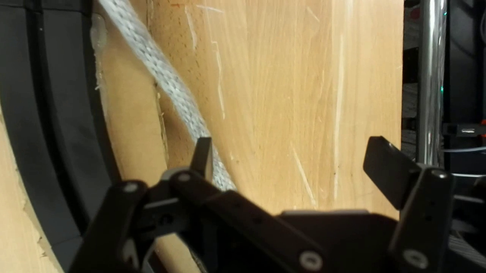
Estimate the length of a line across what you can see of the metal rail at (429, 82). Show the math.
Actual span ≈ 2.7 cm
Opposite edges: (418, 82), (443, 83)
Apparent span = √((443 - 418)² + (83 - 82)²) = 25 px
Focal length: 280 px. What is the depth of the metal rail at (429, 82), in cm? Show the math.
Depth = focal length · actual span / apparent span = 280 · 2.7 / 25 = 30.2 cm
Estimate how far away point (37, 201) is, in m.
0.224
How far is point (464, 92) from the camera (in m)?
0.449
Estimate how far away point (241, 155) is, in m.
0.303
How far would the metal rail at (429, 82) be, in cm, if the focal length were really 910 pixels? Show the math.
Depth = focal length · actual span / apparent span = 910 · 2.7 / 25 = 98.3 cm
